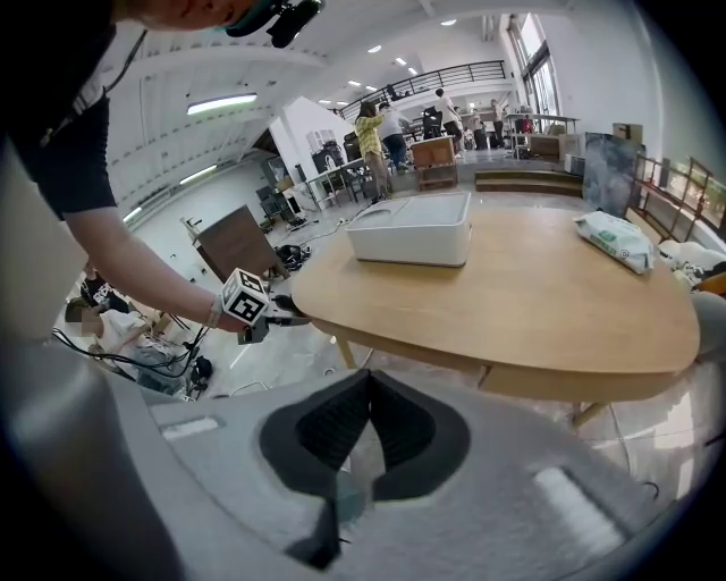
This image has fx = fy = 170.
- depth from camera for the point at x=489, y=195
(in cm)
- around 176.8 cm
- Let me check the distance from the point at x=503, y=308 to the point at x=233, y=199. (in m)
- around 6.640 m
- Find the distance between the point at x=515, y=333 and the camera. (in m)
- around 0.173 m
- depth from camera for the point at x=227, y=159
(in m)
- around 3.790 m
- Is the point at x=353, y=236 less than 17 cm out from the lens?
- no
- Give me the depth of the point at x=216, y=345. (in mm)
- around 1148 mm
